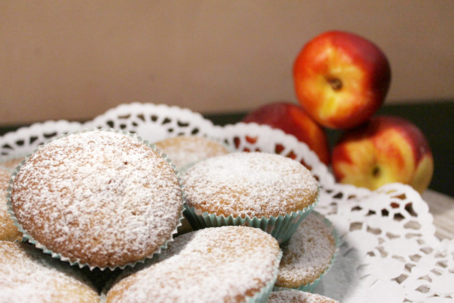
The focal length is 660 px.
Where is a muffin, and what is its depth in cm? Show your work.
Pixel: (96, 198)
Edges: (11, 192), (181, 205)
Size in the image = sqrt((181 - 11)^2 + (205 - 192)^2) = 170 px
Physical size: about 7.2 cm
Depth = focal length * physical size / size in the image = 660 * 7.2 / 170 = 28.0 cm
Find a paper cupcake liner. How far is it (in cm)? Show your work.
Pixel: (66, 259)
Edges: (9, 213), (181, 195)
Size in the image = sqrt((181 - 9)^2 + (213 - 195)^2) = 173 px
Physical size: about 7.3 cm
Depth = focal length * physical size / size in the image = 660 * 7.3 / 173 = 27.8 cm
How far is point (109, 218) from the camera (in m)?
0.27
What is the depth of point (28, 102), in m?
0.56
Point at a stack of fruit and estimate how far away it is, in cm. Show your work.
Pixel: (351, 110)
Edges: (298, 54), (419, 192)
Size in the image = sqrt((419 - 298)^2 + (192 - 54)^2) = 184 px
Physical size: about 11.6 cm
Depth = focal length * physical size / size in the image = 660 * 11.6 / 184 = 41.6 cm
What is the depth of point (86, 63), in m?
0.56
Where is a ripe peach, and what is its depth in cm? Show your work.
Pixel: (383, 154)
Edges: (333, 154), (431, 156)
Size in the image = sqrt((431 - 333)^2 + (156 - 154)^2) = 98 px
Physical size: about 6.2 cm
Depth = focal length * physical size / size in the image = 660 * 6.2 / 98 = 41.8 cm
